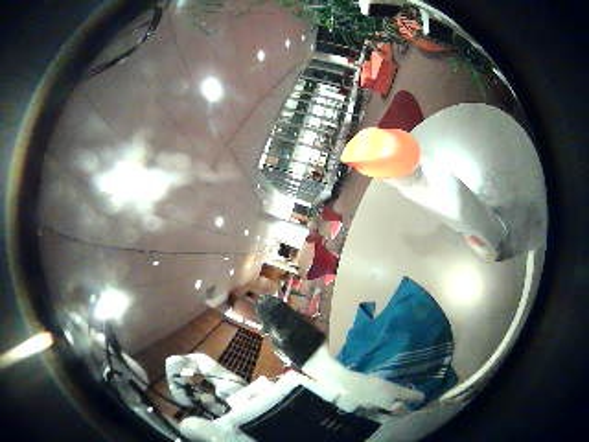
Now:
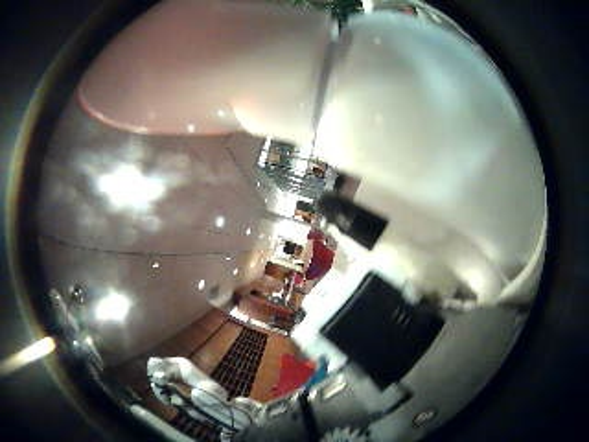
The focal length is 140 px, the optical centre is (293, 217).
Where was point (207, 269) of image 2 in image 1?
[205, 269]
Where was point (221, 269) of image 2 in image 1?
[219, 269]
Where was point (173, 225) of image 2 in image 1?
[173, 224]
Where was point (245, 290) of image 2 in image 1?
[241, 291]
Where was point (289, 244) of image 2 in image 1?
[284, 246]
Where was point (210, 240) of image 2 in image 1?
[209, 240]
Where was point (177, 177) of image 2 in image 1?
[177, 177]
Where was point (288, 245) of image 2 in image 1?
[282, 248]
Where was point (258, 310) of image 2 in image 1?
[253, 311]
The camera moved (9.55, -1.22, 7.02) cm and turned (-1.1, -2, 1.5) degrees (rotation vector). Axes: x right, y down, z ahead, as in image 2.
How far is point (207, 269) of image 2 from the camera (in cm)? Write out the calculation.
In image 1: (205, 269)
Lens distortion: too large to triangulate
Depth ≈ 322.7 cm
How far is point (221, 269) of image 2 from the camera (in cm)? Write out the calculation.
In image 1: (219, 269)
Lens distortion: too large to triangulate
Depth ≈ 385.1 cm
